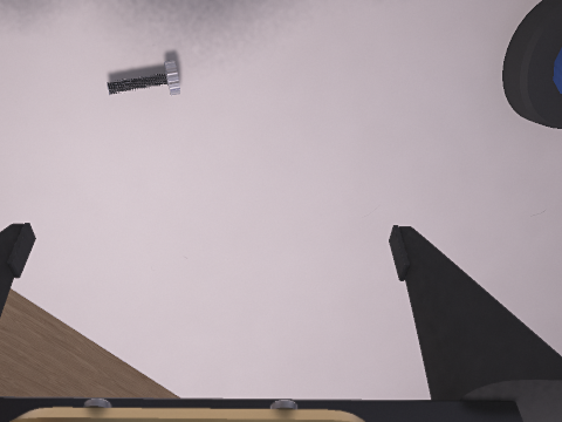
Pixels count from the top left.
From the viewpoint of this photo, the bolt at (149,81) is 280 millimeters away.
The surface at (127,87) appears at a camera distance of 277 millimeters.
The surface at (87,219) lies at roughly 315 millimeters from the camera.
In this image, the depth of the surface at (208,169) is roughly 324 millimeters.
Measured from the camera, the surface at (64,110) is 285 millimeters away.
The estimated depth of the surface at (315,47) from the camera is 312 millimeters.
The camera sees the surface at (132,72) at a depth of 287 millimeters.
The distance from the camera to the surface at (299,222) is 359 millimeters.
